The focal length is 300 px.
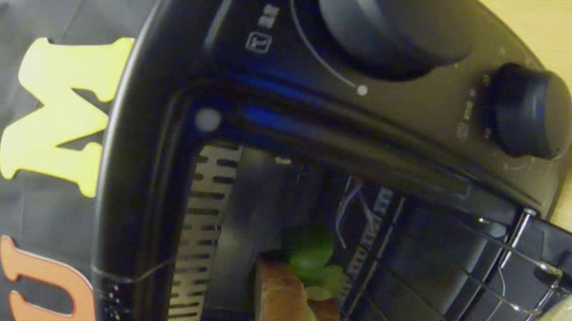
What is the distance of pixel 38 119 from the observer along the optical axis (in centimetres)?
48.3

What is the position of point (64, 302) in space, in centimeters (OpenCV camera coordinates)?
(-51.5, 33.2, 48.7)

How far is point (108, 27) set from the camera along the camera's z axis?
0.491 metres

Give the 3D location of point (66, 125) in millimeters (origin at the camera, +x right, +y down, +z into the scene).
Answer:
(-430, -111, 496)

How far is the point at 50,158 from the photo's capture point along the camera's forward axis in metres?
0.492

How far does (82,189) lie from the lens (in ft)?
1.650

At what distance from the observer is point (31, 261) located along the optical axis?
0.476 metres

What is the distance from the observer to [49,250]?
19.18 inches

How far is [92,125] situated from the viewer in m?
0.505

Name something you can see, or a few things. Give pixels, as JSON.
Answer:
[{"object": "open toaster oven", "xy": [166, 123]}, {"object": "wire rack", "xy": [456, 290]}]

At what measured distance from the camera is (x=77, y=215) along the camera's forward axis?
0.501 meters
